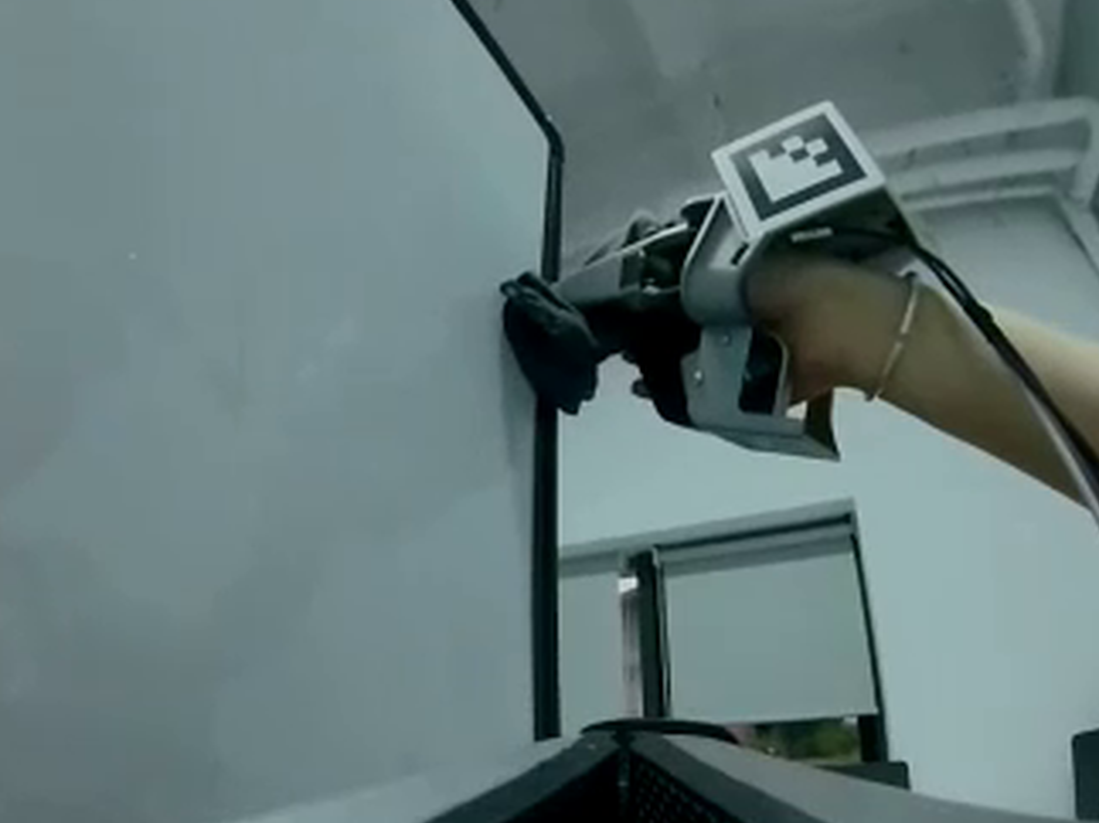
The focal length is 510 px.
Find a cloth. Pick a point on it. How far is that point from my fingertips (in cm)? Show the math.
Where the fingertips would meet: pixel (648, 725), depth ≈ 11.0 cm
Cloth: pixel (546, 341), depth ≈ 28.6 cm
Ahead = object depth − fingertip depth = 28.6 − 11.0 = 17.6 cm
Right of the fingertips ≈ -4.6 cm
Down from the fingertips ≈ -13.8 cm
Total distance = √(ahead² + right² + down²) = √(17.6² + (-4.6)² + (-13.8)²) = 22.8 cm
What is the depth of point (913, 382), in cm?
20.8
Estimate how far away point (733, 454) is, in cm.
176.2
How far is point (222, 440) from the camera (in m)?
0.12
